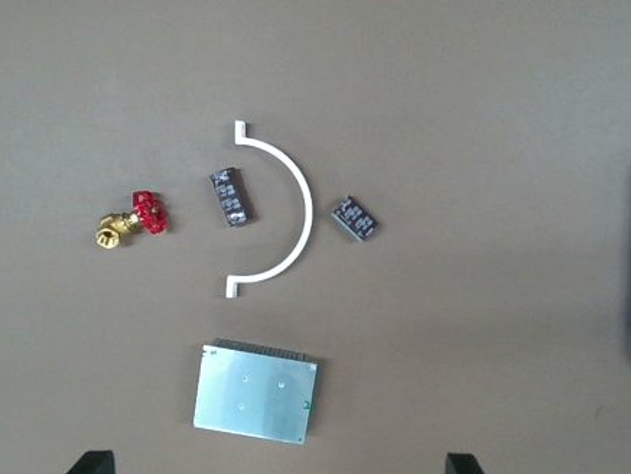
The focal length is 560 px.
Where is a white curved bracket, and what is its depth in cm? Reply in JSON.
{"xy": [241, 139], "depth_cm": 62.1}
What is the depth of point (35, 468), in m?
0.695
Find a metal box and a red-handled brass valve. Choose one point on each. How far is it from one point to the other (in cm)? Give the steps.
Metal box: at (254, 388), depth ≈ 63.7 cm
Red-handled brass valve: at (148, 214), depth ≈ 60.7 cm
Offset in the image plane ≈ 22.5 cm
Depth offset = 63.7 - 60.7 = 3.0 cm
Distance = √(offset in the image plane² + depth offset²) = √(22.5² + 3.0²) = 22.7 cm
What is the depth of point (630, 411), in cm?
66.9
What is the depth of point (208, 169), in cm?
64.4
